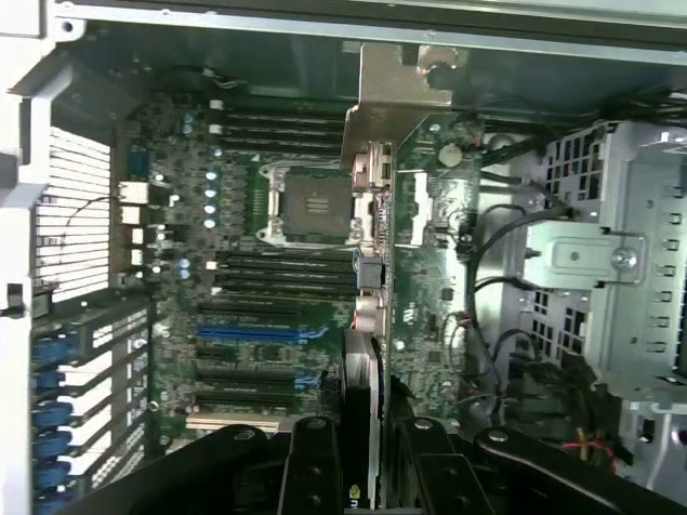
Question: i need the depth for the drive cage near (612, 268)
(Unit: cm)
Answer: 30.6 centimetres

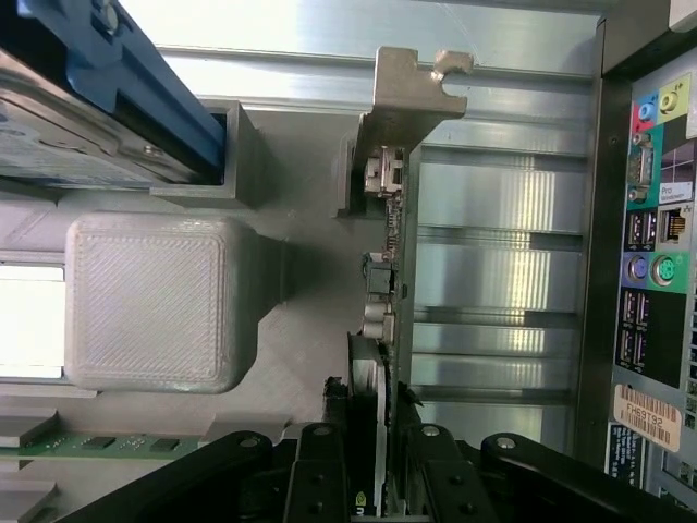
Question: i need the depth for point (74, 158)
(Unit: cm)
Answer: 12.9 centimetres

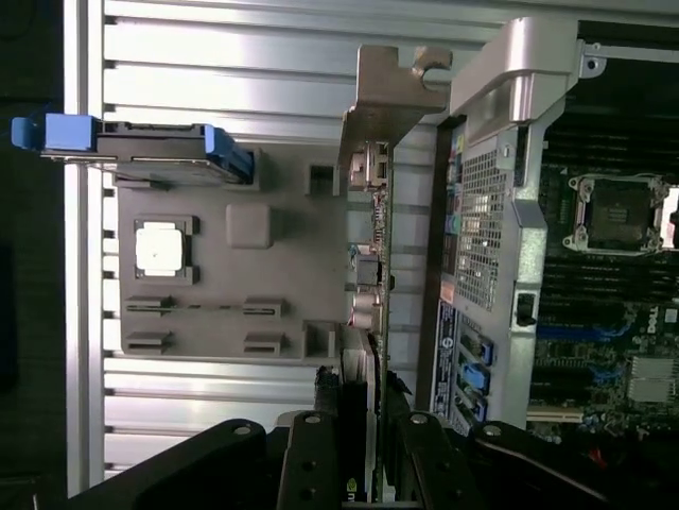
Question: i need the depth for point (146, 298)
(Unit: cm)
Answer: 39.3 centimetres

